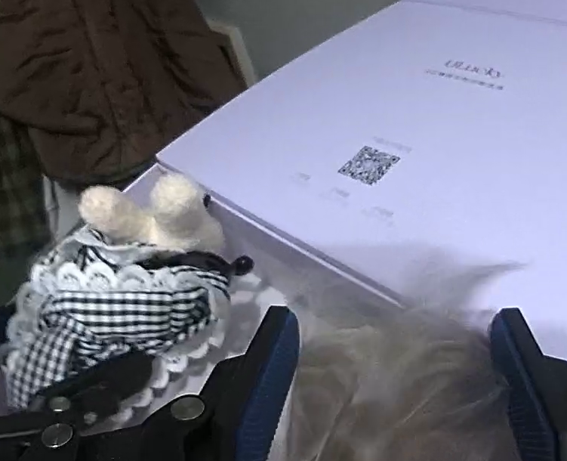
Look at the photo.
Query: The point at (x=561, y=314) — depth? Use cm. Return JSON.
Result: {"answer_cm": 11.5}
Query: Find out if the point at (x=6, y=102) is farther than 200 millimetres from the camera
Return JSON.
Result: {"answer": true}
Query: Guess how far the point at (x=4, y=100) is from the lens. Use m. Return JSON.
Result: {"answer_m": 0.551}
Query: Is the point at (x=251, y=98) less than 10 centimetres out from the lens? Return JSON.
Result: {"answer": false}
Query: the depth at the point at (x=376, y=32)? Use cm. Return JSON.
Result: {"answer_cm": 27.7}
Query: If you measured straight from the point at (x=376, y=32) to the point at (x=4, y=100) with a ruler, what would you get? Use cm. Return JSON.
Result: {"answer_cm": 53.7}
